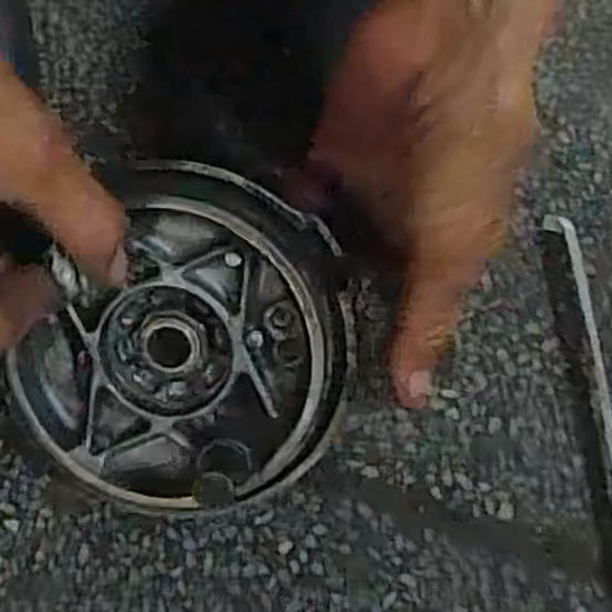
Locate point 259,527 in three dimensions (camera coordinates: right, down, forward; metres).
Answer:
(-0.019, 0.087, 0.311)

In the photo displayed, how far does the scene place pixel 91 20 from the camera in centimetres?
38.8

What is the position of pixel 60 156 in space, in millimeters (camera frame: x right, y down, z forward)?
(-68, -41, 215)

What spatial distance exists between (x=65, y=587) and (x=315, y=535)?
9.8 centimetres

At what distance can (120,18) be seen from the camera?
0.39 m

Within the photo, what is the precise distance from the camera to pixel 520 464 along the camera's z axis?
0.33 meters

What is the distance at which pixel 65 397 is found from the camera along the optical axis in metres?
0.30

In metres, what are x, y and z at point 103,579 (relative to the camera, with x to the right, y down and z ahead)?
(-0.079, 0.105, 0.301)

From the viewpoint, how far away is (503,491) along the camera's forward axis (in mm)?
327

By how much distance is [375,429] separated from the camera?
1.082 ft

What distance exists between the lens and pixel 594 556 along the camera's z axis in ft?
1.06

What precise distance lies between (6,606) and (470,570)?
18.0 cm

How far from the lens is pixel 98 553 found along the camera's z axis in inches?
11.97

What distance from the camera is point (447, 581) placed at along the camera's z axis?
314 millimetres
